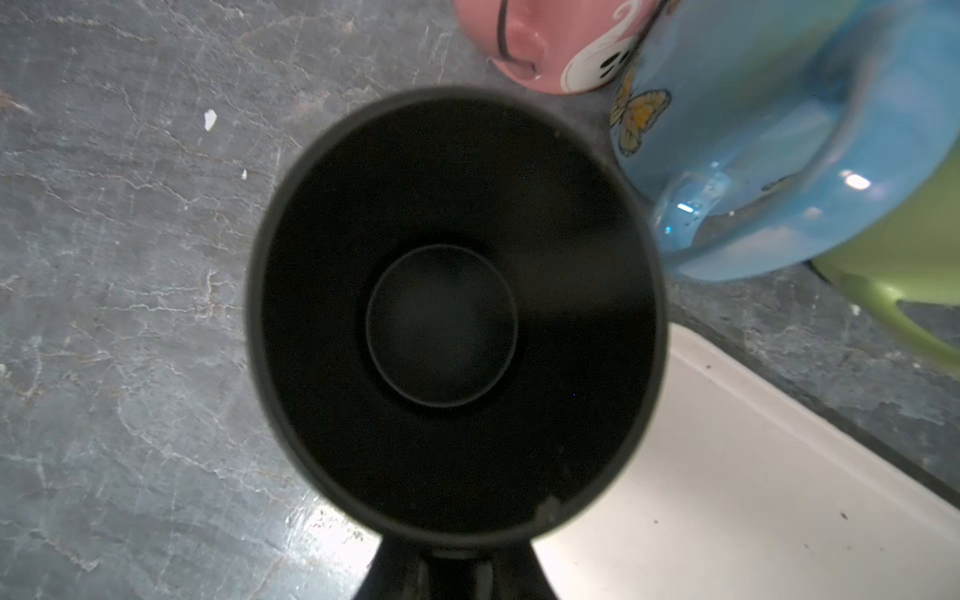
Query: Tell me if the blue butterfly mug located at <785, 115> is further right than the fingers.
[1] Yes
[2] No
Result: 1
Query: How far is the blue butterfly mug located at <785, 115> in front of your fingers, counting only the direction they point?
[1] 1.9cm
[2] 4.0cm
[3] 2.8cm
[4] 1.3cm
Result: 2
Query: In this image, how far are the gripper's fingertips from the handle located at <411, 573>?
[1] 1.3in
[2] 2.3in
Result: 1
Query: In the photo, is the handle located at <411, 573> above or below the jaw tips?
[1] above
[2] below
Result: 2
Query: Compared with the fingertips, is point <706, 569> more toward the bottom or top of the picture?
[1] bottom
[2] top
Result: 1
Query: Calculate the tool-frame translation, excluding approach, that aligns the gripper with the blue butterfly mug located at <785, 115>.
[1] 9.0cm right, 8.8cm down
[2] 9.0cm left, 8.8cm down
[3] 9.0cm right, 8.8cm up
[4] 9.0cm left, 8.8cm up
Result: 3
